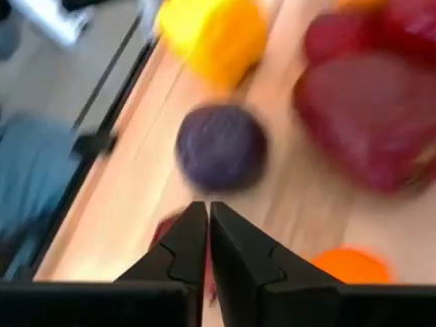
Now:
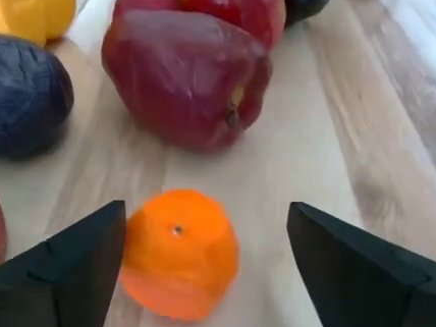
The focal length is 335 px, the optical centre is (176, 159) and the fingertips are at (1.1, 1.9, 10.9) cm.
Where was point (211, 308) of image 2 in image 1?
out of view
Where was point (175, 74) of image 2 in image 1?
[353, 147]
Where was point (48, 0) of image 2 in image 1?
[245, 44]
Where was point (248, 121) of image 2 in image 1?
out of view
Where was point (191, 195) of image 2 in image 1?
[358, 254]
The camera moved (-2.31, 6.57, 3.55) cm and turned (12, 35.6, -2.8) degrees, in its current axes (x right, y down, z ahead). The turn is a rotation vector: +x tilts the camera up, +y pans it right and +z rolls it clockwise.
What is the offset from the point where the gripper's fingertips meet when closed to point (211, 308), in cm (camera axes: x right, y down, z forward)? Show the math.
Match in image 1: out of view, so can't triangulate
Depth by eye ~ 10.8 cm
Right of the camera = (x - centre x) * depth / focal length = (211 - 176) * 10.8 / 335 = 1.1 cm
Down from the camera = (y - centre y) * depth / focal length = (308 - 159) * 10.8 / 335 = 4.8 cm
Offset = (right, down, depth) - fingertips = (1.1, 4.8, 10.8) - (1.1, 1.9, 10.9) = (0.0, 2.9, -0.1) cm
Between the fingers? no
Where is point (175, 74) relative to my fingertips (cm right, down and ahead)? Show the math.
Match in image 1: (353, 147)
Lens distortion: small
With the camera's turn undone = (353, 147) rotated by (-12, -35.6, 2.8) degrees = (129, 220)
Parallax in y = 220 - 74 = 146 px
Pixels from centre = 220 - 159 = 61 px
Depth = (focal length * move down - pixels from centre * move ahead) / parallax = (335 * 6.57 - 61 * 3.55) / 146 = (2200.95 - 216.55) / 146 = 1984.4 / 146 = 13.6 cm
Right of the camera = (x - centre x) * depth / focal length = (175 - 176) * 13.6 / 335 = 0.0 cm
Down from the camera = (y - centre y) * depth / focal length = (74 - 159) * 13.6 / 335 = -3.5 cm
Offset = (right, down, depth) - fingertips = (0.0, -3.5, 13.6) - (1.1, 1.9, 10.9) = (-1.1, -5.4, 2.7) cm
Between the fingers? no
